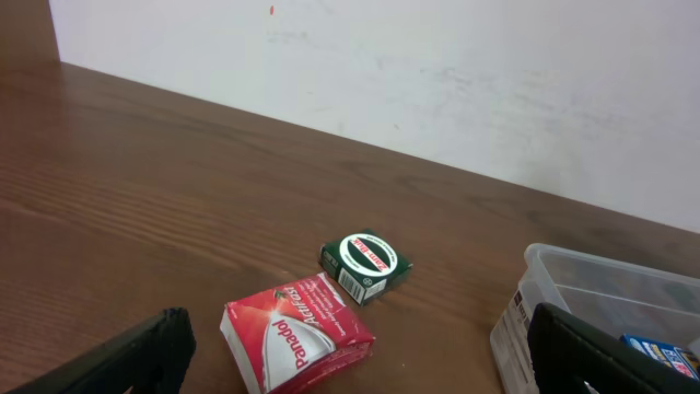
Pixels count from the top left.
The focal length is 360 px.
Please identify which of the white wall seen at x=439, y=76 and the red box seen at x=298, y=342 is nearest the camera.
red box
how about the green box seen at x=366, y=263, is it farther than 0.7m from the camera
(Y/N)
N.
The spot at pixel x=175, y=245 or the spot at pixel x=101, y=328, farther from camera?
spot at pixel x=175, y=245
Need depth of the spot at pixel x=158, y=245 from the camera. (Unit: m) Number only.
0.315
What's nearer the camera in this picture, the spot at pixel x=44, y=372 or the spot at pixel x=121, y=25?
spot at pixel x=44, y=372
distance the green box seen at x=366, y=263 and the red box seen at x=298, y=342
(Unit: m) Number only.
0.113
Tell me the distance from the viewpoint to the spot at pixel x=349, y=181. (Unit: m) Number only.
0.495
